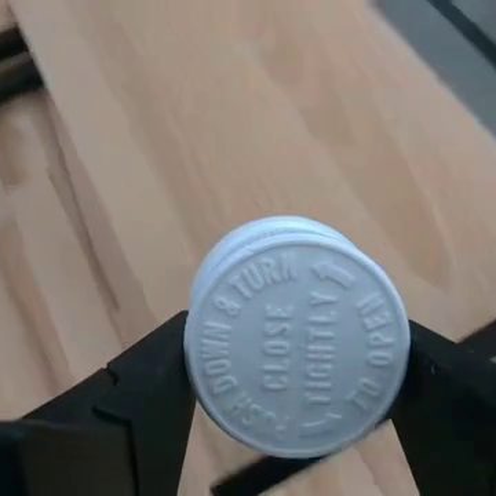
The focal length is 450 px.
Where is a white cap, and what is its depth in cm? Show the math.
Pixel: (298, 335)
Endpoints: (242, 441), (344, 237)
Apparent span = √((344 − 242)² + (441 − 237)²) = 228 px
Actual span ≈ 4.4 cm
Depth = focal length × actual span ÷ apparent span = 450 × 4.4 ÷ 228 = 8.7 cm
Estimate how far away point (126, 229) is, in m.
0.225
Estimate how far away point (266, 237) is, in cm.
8.3
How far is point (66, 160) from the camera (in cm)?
42.2
